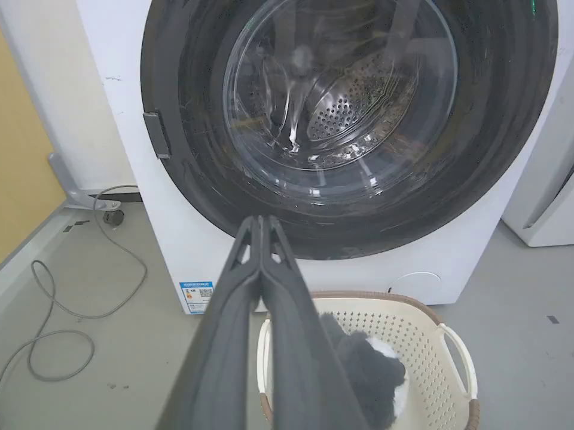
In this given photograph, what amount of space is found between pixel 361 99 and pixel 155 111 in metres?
0.29

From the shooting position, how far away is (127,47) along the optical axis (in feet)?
1.08

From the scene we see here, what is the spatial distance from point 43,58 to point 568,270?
155.6 centimetres

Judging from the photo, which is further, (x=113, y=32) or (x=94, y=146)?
(x=94, y=146)

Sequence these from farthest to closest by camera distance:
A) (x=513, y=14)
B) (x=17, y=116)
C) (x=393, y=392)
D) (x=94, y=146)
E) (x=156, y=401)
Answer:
(x=94, y=146) > (x=17, y=116) > (x=156, y=401) > (x=393, y=392) > (x=513, y=14)

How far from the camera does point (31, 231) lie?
32.53 inches

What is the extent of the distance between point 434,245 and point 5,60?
3.831 ft

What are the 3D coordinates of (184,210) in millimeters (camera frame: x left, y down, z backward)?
(172, -7, -475)

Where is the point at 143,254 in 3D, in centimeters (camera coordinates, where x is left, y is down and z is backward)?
(43.8, 12.1, -85.6)

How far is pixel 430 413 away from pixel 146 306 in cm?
63.2

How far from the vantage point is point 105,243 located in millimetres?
907

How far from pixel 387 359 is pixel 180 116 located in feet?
1.41

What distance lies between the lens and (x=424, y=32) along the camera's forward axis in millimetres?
360

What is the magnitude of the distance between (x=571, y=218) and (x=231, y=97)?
0.89m

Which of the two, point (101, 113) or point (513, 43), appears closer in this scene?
point (513, 43)

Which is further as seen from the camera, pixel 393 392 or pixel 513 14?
pixel 393 392

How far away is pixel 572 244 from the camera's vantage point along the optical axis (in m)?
0.82

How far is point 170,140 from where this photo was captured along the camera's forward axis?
374 millimetres

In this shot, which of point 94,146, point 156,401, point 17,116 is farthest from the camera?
point 94,146

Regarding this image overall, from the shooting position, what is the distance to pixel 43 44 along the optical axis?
740 millimetres

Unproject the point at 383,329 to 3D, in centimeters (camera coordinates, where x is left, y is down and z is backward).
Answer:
(-18.3, 22.0, -57.3)

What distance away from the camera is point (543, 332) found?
25.16 inches

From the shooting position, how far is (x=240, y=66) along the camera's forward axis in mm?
371
